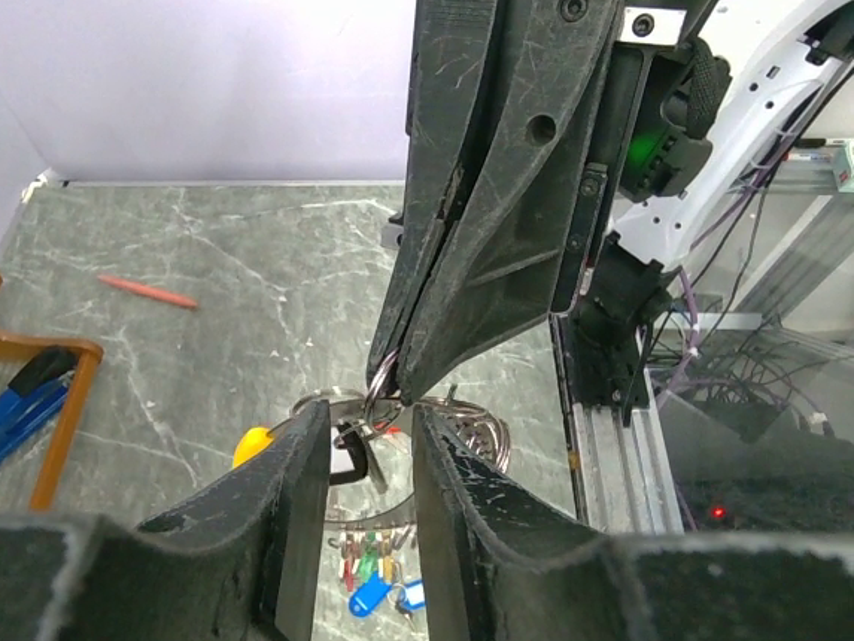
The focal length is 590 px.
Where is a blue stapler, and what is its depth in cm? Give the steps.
Position in the image: (35, 397)
Endpoints: (2, 394), (38, 427)
Apparent span = √((38 − 2)² + (427 − 394)²) = 49 px
Physical span ≈ 5.1 cm
Distance = focal length × physical span / apparent span = 590 × 5.1 / 49 = 61.4 cm
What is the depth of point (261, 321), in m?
0.700
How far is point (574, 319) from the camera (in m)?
0.666
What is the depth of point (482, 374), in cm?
65.1
